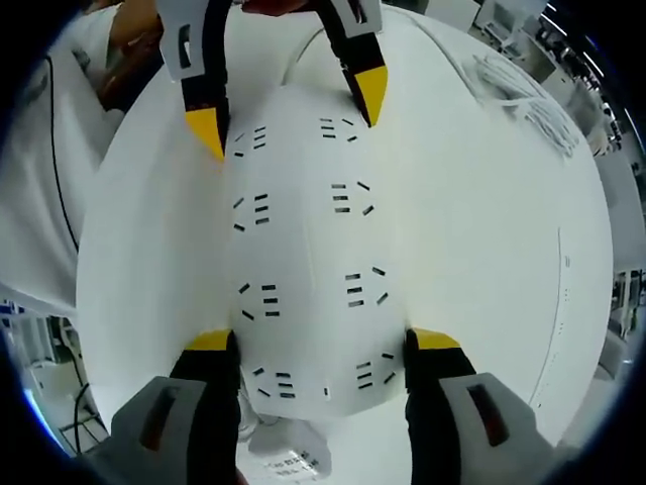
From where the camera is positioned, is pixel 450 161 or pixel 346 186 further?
pixel 450 161

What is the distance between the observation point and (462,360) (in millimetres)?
63

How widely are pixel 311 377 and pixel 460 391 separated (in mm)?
68

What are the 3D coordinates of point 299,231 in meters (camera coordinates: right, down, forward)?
(-0.011, -0.005, 0.101)

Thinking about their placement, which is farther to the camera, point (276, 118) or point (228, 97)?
point (228, 97)

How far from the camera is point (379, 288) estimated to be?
0.330 ft

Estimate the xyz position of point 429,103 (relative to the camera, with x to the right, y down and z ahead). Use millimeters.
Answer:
(99, -129, 149)

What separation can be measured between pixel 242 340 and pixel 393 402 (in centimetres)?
11.0

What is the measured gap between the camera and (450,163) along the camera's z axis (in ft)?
0.46

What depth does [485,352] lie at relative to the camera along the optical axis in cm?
11.6

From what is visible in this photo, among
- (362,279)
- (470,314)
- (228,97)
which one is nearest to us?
(362,279)

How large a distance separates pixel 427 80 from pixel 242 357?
0.932 feet

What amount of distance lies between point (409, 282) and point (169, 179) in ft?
0.65

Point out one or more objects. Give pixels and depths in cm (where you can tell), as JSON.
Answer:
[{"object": "labelled charger", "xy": [288, 463]}, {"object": "strip", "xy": [307, 253], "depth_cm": 9.9}]

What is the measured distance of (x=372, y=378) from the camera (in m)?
0.09

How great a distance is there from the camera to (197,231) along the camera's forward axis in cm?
12.9

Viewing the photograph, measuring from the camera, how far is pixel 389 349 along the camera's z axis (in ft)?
0.31

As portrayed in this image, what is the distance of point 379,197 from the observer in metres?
0.11
